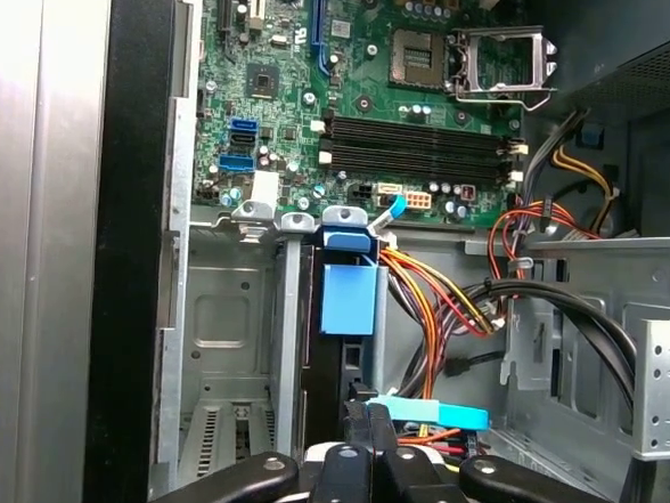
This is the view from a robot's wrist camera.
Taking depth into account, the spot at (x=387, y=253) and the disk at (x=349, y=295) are 8.0 cm apart.
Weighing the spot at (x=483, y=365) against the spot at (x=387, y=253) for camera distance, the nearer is the spot at (x=387, y=253).
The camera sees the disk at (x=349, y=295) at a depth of 17.0 cm.
